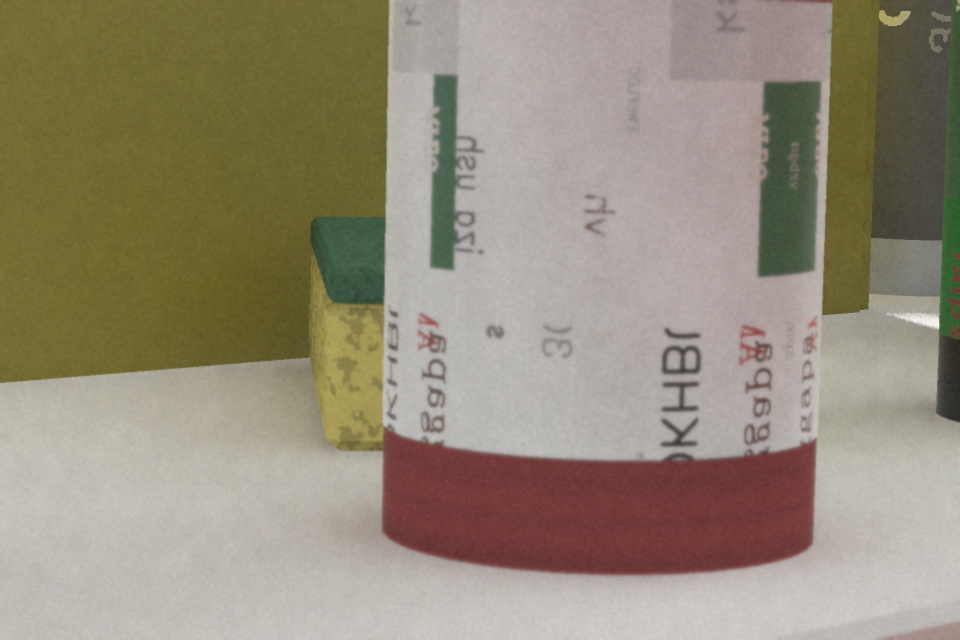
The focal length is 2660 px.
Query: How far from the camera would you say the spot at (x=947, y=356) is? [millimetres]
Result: 485
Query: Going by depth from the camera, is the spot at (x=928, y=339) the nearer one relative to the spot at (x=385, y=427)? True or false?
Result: false
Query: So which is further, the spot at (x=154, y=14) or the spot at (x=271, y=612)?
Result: spot at (x=154, y=14)
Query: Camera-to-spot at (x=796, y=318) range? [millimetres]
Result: 351
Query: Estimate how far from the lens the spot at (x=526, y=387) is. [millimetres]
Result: 341
